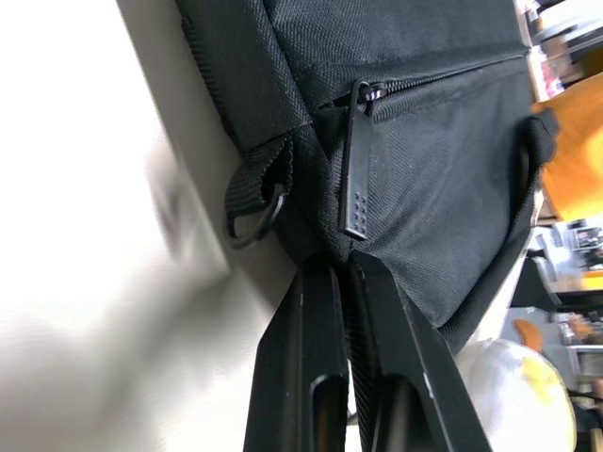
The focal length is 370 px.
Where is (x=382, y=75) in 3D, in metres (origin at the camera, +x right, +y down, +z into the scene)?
(0.023, -0.042, 0.104)

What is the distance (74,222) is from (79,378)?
3.2 centimetres

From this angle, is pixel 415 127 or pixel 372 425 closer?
pixel 372 425

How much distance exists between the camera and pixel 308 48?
0.297 feet

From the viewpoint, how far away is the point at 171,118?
0.092m

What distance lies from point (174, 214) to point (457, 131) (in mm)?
115

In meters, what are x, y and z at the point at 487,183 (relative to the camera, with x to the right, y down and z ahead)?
(0.096, -0.022, 0.191)

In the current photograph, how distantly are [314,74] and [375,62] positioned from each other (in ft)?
0.082

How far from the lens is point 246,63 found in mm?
87

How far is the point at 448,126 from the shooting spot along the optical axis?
141 millimetres

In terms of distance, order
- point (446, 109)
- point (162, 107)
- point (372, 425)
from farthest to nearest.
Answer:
point (446, 109) > point (162, 107) > point (372, 425)

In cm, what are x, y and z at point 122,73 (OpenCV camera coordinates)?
(-4.4, -3.7, 9.0)

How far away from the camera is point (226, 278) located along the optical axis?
0.100m

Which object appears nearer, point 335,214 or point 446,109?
point 335,214

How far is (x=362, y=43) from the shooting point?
0.338ft

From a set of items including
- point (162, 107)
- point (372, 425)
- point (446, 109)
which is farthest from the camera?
point (446, 109)

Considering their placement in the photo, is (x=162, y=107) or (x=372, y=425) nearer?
(x=372, y=425)

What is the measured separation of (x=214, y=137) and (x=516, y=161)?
0.209 m

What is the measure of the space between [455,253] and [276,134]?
0.323 feet

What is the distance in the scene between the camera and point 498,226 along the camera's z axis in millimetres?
208

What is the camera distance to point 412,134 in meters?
0.119

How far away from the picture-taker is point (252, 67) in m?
0.086
